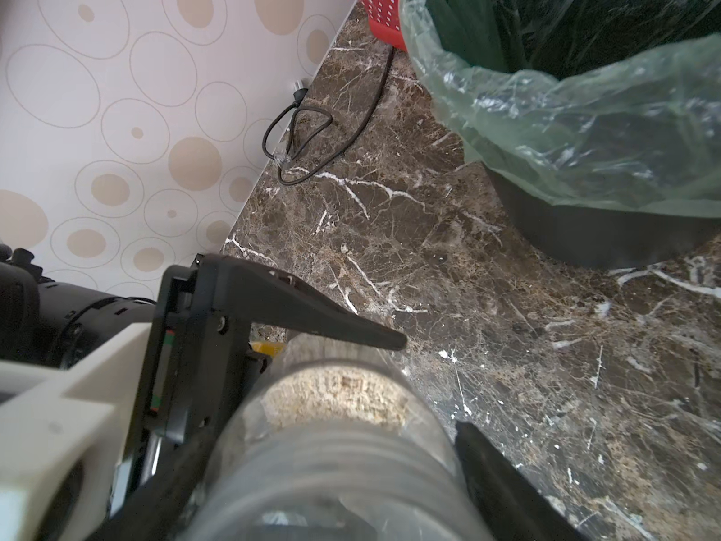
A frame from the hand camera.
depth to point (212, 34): 0.511 m
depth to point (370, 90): 0.508 m
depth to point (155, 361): 0.112 m
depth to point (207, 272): 0.115 m
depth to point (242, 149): 0.645 m
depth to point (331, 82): 0.569 m
